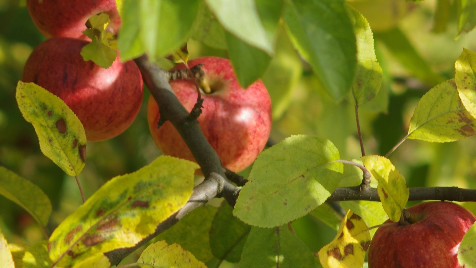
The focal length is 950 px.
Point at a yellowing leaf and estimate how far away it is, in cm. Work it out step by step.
Location: (124, 210)
Opposite edges: (49, 255), (195, 166)
Span in pixels = √((195 − 49)² + (255 − 166)²) = 171 px
True span ≈ 9.0 cm
Distance = focal length × true span / span in pixels = 950 × 9.0 / 171 = 50.0 cm
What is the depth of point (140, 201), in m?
0.50
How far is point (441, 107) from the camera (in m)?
0.57
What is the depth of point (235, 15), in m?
0.39
